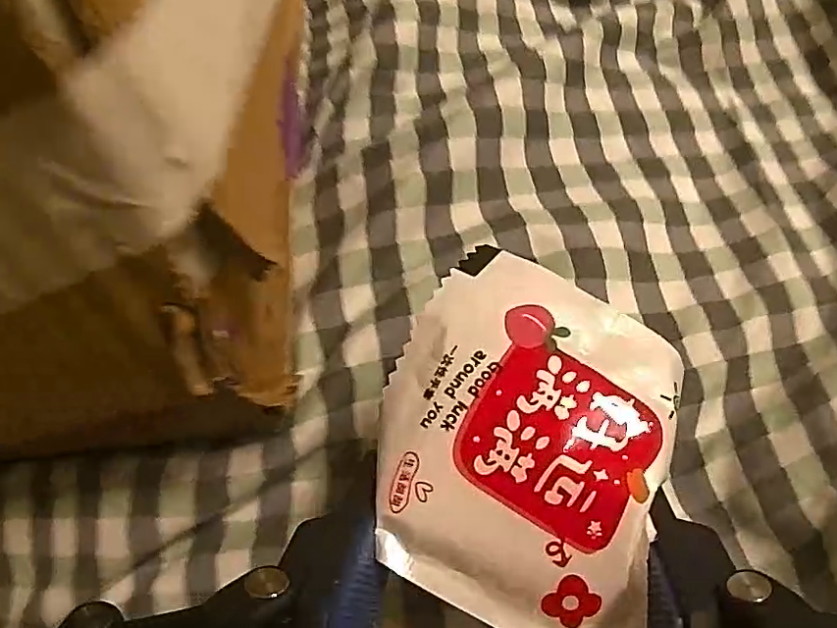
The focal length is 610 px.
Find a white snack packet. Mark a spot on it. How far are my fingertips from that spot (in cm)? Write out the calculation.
Where the fingertips would meet: at (512, 479), depth: about 12.9 cm
White snack packet: at (524, 460), depth: about 9.4 cm
Ahead = object depth - fingertip depth = 9.4 - 12.9 = -3.5 cm
Right of the fingertips: about 0.2 cm
Down from the fingertips: about -1.3 cm
Straight-line distance = sqrt(ahead^2 + right^2 + down^2) = sqrt((-3.5)^2 + 0.2^2 + (-1.3)^2) = 3.7 cm
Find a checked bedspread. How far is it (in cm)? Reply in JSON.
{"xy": [804, 166], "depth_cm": 20.0}
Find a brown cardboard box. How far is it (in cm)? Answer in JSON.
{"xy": [19, 146], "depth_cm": 5.3}
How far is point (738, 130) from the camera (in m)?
0.208
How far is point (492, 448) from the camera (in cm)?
9.5
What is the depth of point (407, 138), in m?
0.187
